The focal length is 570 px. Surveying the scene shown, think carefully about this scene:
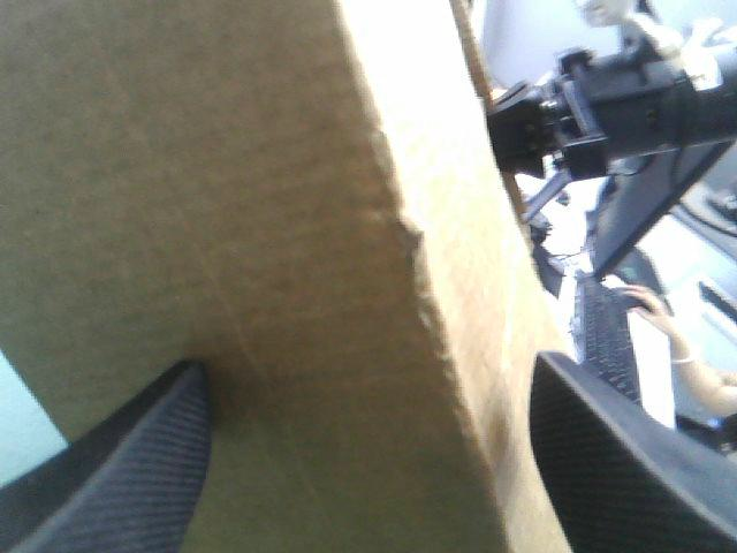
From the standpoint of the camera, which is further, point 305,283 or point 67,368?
point 67,368

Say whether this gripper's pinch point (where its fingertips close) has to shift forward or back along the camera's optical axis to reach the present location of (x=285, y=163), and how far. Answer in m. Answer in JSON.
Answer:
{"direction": "back", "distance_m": 0.023}

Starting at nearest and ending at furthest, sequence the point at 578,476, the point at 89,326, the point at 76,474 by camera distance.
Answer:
the point at 76,474 < the point at 578,476 < the point at 89,326

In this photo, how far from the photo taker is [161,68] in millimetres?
97

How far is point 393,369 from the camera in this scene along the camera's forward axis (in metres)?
0.106

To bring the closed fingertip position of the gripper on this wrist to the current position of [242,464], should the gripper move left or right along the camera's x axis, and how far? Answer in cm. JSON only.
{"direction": "left", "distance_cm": 2.8}

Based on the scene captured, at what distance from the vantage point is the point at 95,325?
0.123m

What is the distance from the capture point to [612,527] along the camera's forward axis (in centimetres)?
8.6

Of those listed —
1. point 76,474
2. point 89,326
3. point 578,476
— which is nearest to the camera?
point 76,474

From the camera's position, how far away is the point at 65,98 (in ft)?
0.339

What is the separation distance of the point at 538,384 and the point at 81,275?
0.095 metres

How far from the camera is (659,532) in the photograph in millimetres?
72

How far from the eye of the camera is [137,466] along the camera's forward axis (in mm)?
86

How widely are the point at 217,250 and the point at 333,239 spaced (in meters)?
0.024

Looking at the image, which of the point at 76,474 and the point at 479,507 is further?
the point at 479,507

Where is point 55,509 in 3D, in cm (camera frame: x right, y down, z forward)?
(-3.6, 3.1, 6.7)

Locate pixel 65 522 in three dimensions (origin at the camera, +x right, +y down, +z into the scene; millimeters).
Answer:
(-34, 31, 65)

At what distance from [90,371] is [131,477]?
0.053 m

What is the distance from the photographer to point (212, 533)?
0.139m

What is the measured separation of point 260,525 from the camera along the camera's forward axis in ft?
0.436

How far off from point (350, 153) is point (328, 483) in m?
0.071

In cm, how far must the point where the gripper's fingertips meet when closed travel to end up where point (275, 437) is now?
2.2

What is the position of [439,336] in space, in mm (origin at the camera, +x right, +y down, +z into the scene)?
(14, 16, 102)

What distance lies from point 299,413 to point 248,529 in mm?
40

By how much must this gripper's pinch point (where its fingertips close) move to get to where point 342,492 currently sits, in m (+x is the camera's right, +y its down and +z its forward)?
(-0.006, 0.020, 0.001)
